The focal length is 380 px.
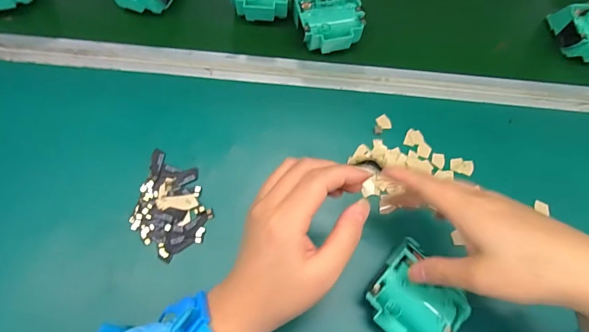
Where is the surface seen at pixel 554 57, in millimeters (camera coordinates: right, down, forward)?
(329, -137, 490)

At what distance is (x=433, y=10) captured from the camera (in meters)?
0.527

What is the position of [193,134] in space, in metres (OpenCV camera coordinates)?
(-0.111, -0.035, 0.419)

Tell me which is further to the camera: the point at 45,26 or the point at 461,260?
the point at 45,26

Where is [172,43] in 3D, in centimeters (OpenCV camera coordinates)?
(-16.1, -16.1, 50.2)

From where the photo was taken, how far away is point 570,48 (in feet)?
1.531

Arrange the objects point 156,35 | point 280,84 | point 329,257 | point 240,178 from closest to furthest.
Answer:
point 329,257 → point 240,178 → point 280,84 → point 156,35

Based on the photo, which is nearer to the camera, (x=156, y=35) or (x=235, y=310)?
(x=235, y=310)

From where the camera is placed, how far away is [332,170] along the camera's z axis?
265 millimetres

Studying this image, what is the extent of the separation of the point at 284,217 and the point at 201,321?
0.098 m

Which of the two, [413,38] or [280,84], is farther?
[413,38]

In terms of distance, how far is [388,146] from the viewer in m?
0.425

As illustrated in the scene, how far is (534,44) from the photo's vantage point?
49.2cm

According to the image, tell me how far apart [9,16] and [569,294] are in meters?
0.645

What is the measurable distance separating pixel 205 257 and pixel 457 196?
0.241m

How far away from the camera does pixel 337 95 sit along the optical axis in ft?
1.475

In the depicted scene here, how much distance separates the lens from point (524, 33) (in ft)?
1.623

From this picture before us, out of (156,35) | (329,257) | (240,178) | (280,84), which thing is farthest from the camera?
(156,35)

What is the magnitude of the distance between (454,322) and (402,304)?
45 millimetres

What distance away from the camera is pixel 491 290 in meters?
0.261

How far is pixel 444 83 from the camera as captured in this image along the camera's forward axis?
0.459m

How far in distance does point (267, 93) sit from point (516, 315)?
1.190ft

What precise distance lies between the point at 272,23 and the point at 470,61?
10.40 inches
